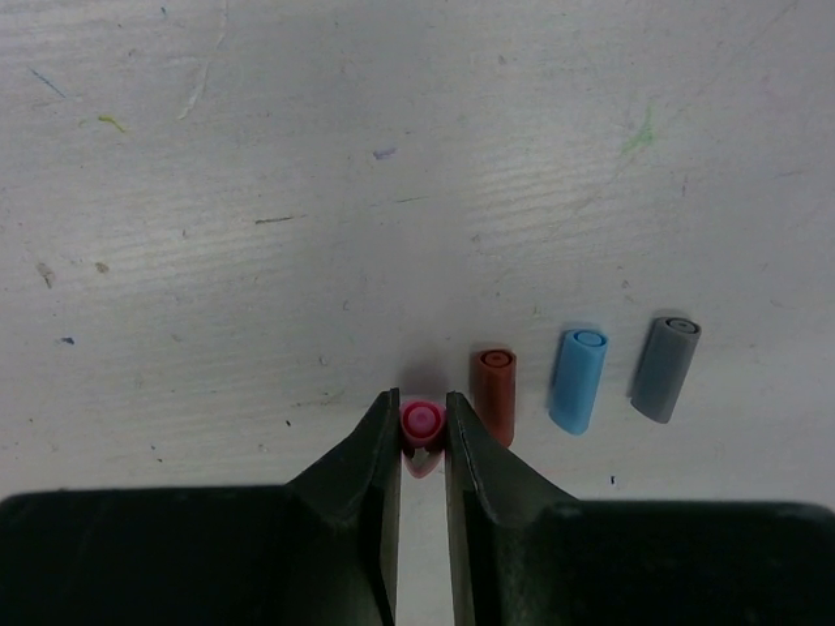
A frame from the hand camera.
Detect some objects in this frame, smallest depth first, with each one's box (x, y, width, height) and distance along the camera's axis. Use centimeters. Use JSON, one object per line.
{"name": "blue marker cap", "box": [549, 329, 59, 107], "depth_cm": 14.4}
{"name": "gray marker cap", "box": [631, 317, 71, 107], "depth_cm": 14.5}
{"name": "brown marker cap", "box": [471, 350, 46, 97], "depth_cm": 14.6}

